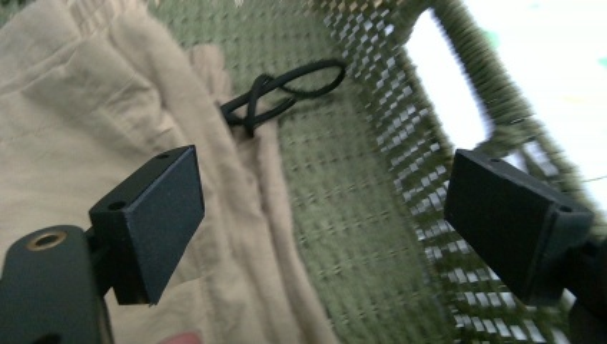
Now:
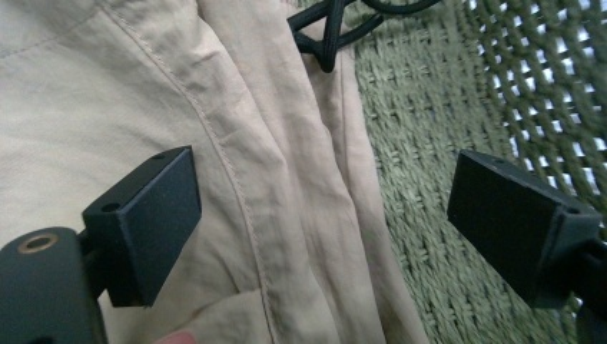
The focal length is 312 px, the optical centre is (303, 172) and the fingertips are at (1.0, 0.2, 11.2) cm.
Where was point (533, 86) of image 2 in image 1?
[403, 138]
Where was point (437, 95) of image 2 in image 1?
[339, 151]
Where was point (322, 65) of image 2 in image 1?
[249, 133]
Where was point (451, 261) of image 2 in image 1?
[357, 272]
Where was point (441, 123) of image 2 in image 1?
[344, 171]
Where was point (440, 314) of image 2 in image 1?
[351, 314]
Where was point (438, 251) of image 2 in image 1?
[347, 265]
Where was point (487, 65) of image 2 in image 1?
[374, 129]
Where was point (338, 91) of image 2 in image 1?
[263, 150]
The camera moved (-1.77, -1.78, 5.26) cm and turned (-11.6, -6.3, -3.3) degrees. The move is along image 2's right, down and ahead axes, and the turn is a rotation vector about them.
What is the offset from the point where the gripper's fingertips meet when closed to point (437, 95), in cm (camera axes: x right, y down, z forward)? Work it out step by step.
Match in image 1: (339, 151)
Lens distortion: small
Without the rotation = (339, 151) rotated by (11.6, 6.3, 3.3) degrees = (379, 88)
Parallax in x = 379 − 437 = -58 px
Pixels from centre = 379 − 303 = 76 px
Depth = (focal length × move right − pixels from centre × move ahead) ÷ parallax = (312 × (-1.77) − 76 × 5.26) ÷ (-58) = (-552.24 − 399.76) ÷ (-58) = -952 ÷ (-58) = 16.4 cm
Right of the camera = (x − centre x) × depth ÷ focal length = (437 − 303) × 16.4 ÷ 312 = 7.0 cm
Down from the camera = (y − centre y) × depth ÷ focal length = (95 − 172) × 16.4 ÷ 312 = -4.0 cm
Offset = (right, down, depth) − fingertips = (7.0, -4.0, 16.4) − (1.0, 0.2, 11.2) = (6.0, -4.2, 5.2) cm
Would closing now pinch that exact spot? no
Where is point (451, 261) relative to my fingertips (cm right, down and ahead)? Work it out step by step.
Match in image 1: (357, 272)
Lens distortion: small
Without the rotation = (357, 272) rotated by (11.6, 6.3, 3.3) degrees = (386, 211)
Parallax in x = 386 − 451 = -65 px
Pixels from centre = 386 − 303 = 83 px
Depth = (focal length × move right − pixels from centre × move ahead) ÷ parallax = (312 × (-1.77) − 83 × 5.26) ÷ (-65) = (-552.24 − 436.58) ÷ (-65) = -988.82 ÷ (-65) = 15.2 cm
Right of the camera = (x − centre x) × depth ÷ focal length = (451 − 303) × 15.2 ÷ 312 = 7.2 cm
Down from the camera = (y − centre y) × depth ÷ focal length = (261 − 172) × 15.2 ÷ 312 = 4.3 cm
Offset = (right, down, depth) − fingertips = (7.2, 4.3, 15.2) − (1.0, 0.2, 11.2) = (6.2, 4.1, 4.0) cm
Would closing now pinch that exact spot? no
